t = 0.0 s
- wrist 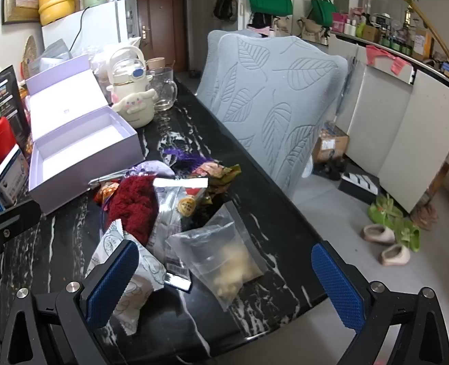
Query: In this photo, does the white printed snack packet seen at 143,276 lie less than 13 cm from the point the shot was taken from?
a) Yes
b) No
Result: b)
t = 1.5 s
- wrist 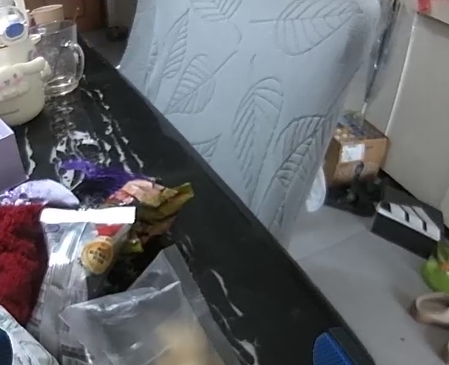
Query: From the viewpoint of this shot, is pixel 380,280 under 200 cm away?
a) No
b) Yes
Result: b)
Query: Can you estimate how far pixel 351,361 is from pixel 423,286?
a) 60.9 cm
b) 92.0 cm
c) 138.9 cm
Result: c)
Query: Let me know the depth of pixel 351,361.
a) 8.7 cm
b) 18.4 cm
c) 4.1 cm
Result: a)
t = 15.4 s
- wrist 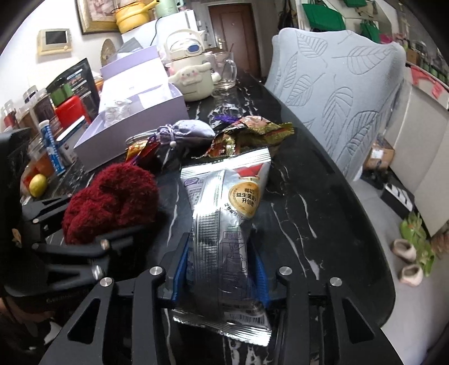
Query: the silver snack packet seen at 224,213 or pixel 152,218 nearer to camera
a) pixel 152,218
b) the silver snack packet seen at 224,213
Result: b)
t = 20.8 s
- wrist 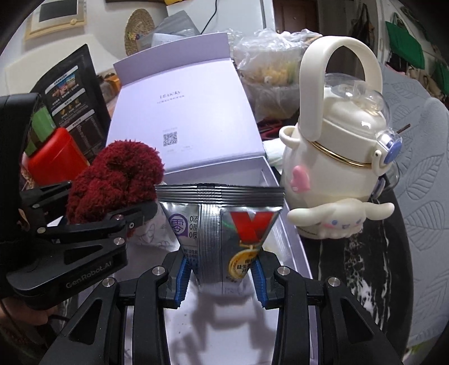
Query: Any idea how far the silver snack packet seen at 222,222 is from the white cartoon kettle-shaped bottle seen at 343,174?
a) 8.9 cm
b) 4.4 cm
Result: a)
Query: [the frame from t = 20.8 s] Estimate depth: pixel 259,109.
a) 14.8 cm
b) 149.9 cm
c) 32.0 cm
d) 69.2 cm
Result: c)
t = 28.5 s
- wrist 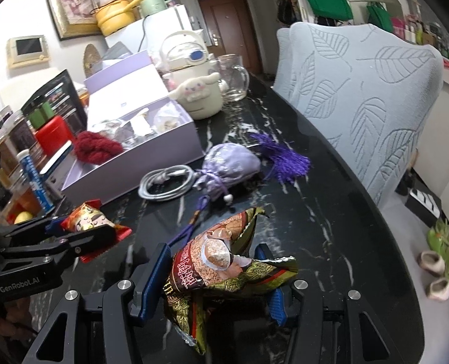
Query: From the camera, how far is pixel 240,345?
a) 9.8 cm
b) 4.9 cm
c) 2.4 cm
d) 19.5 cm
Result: a)
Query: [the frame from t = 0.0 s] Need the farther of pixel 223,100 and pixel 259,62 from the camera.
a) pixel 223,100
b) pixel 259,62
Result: a)
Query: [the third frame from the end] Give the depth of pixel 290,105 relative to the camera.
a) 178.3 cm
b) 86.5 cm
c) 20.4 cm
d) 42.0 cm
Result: d)
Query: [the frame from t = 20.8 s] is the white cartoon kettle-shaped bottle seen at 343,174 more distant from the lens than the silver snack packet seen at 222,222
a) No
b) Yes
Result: b)
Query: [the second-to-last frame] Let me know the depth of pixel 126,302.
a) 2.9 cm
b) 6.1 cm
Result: b)
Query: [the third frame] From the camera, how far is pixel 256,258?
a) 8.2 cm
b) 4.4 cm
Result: a)
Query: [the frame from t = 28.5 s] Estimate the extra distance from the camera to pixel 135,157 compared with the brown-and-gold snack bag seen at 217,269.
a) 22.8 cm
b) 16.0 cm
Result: b)
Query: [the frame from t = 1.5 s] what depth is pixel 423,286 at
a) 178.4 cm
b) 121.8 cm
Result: b)
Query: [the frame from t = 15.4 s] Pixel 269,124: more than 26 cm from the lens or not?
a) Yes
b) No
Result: b)
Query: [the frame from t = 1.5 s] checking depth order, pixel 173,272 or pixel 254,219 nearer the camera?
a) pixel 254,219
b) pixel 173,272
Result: b)
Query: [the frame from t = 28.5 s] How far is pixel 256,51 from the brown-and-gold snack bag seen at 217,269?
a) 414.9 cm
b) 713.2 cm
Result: a)
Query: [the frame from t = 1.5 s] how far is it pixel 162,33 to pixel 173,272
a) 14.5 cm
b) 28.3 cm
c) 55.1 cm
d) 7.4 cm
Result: c)
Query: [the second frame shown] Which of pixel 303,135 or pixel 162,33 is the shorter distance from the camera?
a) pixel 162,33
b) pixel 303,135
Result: b)
